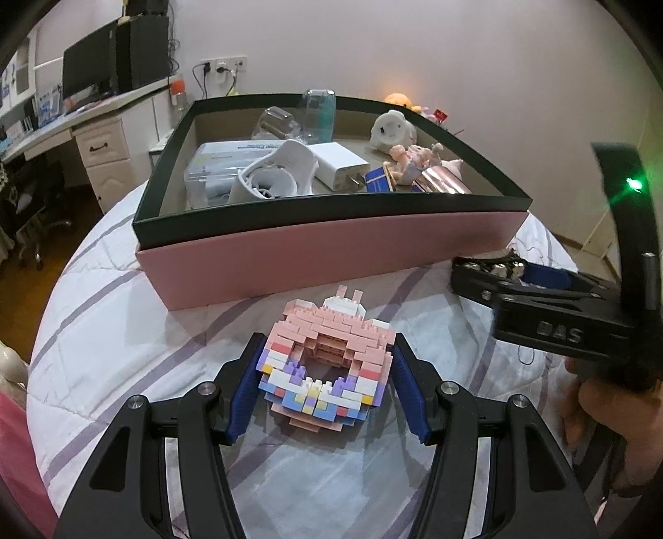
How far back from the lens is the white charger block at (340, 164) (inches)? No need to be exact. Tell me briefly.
Close to 8 inches.
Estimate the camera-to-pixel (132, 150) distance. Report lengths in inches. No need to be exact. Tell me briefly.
The depth is 28 inches.
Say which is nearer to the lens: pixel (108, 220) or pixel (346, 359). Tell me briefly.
Pixel (346, 359) is closer.
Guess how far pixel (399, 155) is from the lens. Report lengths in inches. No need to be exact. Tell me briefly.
It's 8 inches away.
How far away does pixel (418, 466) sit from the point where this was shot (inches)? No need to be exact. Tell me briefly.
About 3 inches.
